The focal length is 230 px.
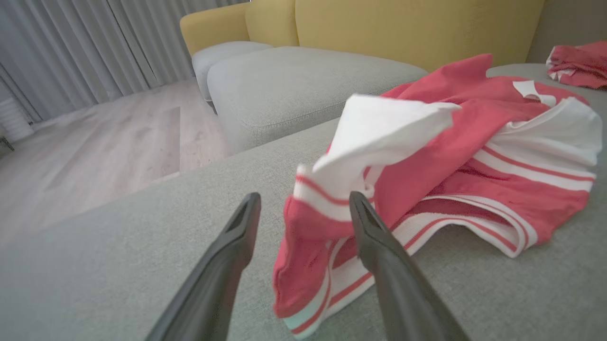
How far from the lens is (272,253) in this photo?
0.553 ft

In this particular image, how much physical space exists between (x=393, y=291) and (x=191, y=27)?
9.142 ft

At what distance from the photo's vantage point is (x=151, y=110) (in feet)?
6.631

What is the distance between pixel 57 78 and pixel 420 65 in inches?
144.80

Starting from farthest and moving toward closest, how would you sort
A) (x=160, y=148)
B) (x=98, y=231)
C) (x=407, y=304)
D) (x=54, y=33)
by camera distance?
(x=54, y=33) → (x=160, y=148) → (x=98, y=231) → (x=407, y=304)

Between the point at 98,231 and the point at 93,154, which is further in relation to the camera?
the point at 93,154

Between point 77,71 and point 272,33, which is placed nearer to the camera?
point 272,33

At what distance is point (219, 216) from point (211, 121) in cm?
150.4

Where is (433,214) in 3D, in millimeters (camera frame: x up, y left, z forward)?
(-24, -91, 162)

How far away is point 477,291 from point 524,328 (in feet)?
0.083

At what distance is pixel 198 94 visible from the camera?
7.157ft

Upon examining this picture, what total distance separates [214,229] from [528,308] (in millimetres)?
215

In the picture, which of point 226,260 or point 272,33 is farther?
point 272,33

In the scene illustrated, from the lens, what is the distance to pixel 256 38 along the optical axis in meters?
2.087

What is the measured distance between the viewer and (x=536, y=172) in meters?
0.170

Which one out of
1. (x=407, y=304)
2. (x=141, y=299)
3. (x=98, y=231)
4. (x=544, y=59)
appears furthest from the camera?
(x=544, y=59)

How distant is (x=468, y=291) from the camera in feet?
0.418

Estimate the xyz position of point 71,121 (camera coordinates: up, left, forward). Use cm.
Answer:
(59.6, 234.2, 222.8)

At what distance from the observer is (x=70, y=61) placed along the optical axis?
7.999ft

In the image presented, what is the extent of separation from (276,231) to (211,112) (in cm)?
173.7

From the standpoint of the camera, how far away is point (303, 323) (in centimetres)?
11.9

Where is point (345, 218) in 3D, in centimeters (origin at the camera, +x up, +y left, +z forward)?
(-2.1, -2.3, 12.8)

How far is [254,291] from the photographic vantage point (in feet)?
0.486
